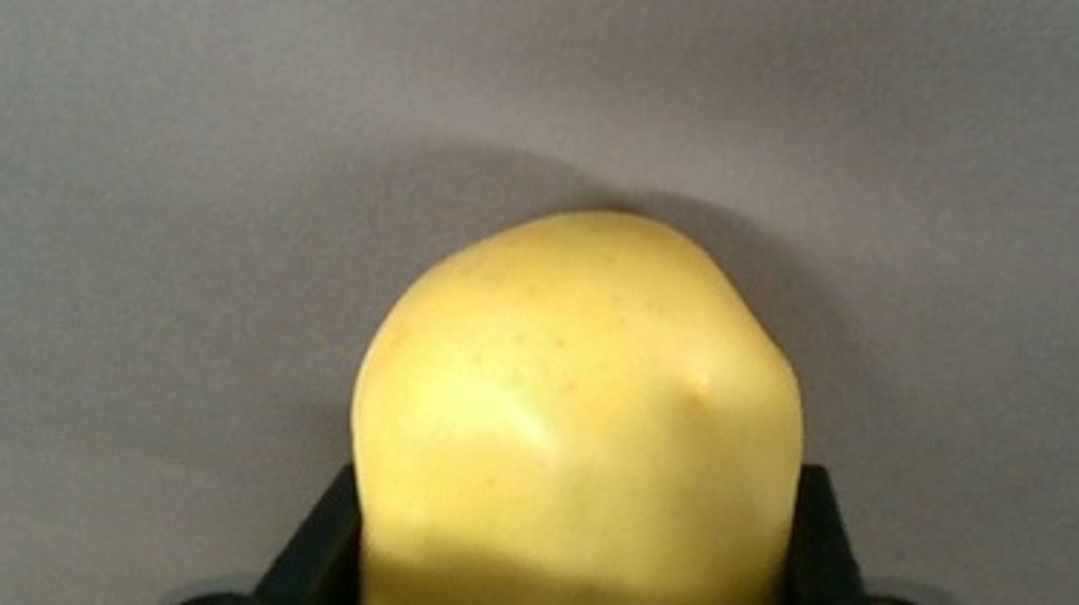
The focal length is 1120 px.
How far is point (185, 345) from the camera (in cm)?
16.0
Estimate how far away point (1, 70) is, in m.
0.15
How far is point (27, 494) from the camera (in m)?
0.17
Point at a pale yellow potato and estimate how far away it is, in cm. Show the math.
Pixel: (575, 411)
Edge pixels: (365, 518), (790, 518)
Span in the image = 790 - 365 = 425 px
Real span ≈ 5.2 cm
Distance from the camera = focal length × real span / span in the image = 1120 × 5.2 / 425 = 13.7 cm
